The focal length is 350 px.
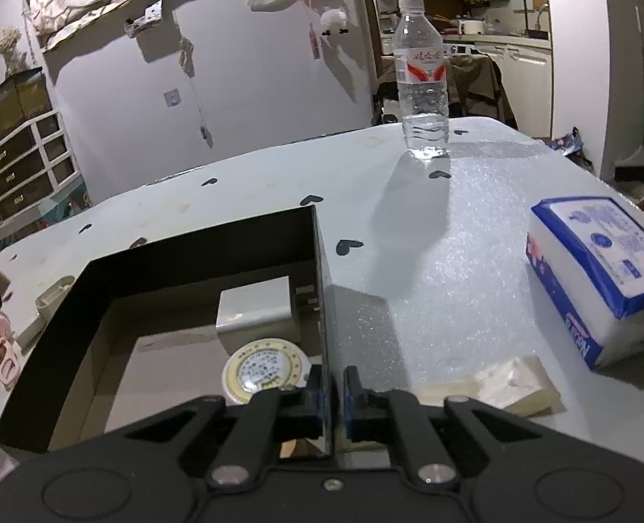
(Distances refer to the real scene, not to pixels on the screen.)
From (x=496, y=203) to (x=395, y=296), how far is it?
0.175 metres

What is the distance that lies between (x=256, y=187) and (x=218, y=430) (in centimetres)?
43.4

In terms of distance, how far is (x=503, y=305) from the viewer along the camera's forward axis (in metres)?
0.221

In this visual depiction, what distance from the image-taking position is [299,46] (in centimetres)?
100.0

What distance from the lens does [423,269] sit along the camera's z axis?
26.9 cm

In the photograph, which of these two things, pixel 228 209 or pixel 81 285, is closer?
pixel 81 285

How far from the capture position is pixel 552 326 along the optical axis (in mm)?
195

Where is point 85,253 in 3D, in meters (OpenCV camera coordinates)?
(-0.359, -0.018, 0.448)

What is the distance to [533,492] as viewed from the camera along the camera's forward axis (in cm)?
4.1

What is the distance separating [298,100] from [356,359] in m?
1.089

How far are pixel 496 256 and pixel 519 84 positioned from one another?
205.1cm

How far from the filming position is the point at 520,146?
0.454 meters

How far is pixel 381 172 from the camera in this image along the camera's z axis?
1.447ft

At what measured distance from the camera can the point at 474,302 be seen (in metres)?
0.230

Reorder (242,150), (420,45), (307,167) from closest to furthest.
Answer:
(420,45)
(307,167)
(242,150)

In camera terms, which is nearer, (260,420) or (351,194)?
(260,420)

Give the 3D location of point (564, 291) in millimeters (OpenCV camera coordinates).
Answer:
(156, 16, 188)
